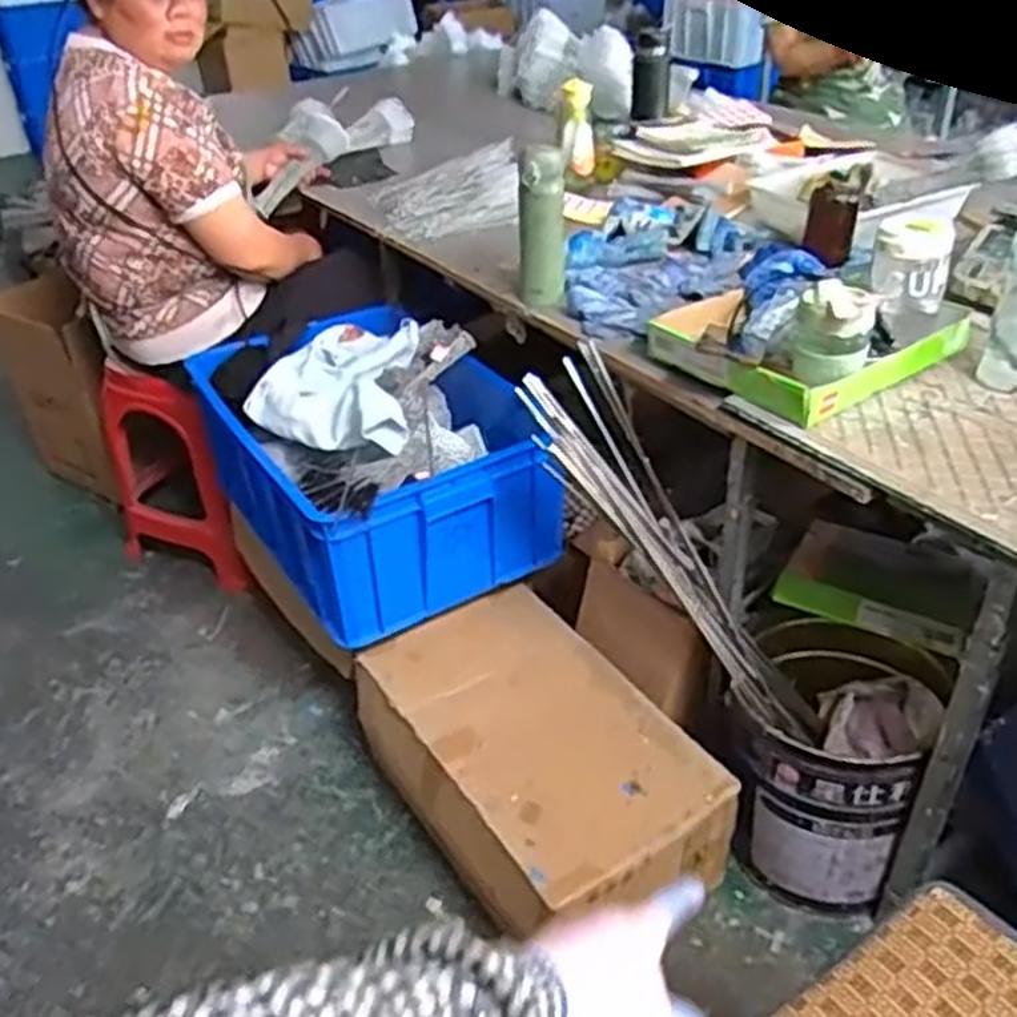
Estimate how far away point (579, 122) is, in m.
1.633
